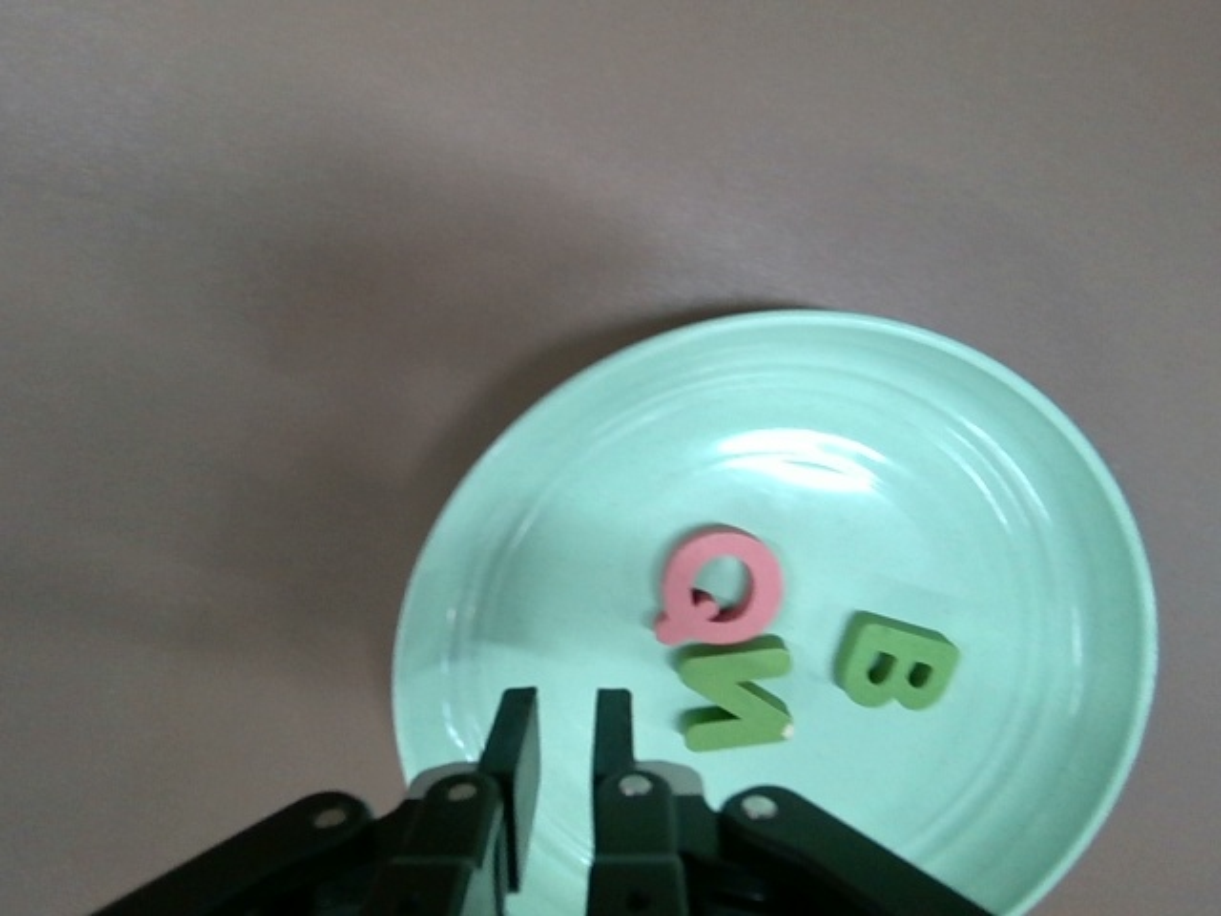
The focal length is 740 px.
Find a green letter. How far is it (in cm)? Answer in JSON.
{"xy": [748, 716], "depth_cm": 20.6}
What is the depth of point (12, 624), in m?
0.199
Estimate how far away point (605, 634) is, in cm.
20.3
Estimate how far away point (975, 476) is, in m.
0.193
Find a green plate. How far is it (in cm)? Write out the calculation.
Position in the image: (922, 491)
Edge pixels: (402, 615), (1152, 609)
Size in the image = √((1152 − 402)² + (615 − 609)²) = 750 px
Actual size ≈ 18.7 cm
Depth = focal length × actual size ÷ size in the image = 740 × 18.7 ÷ 750 = 18.5 cm
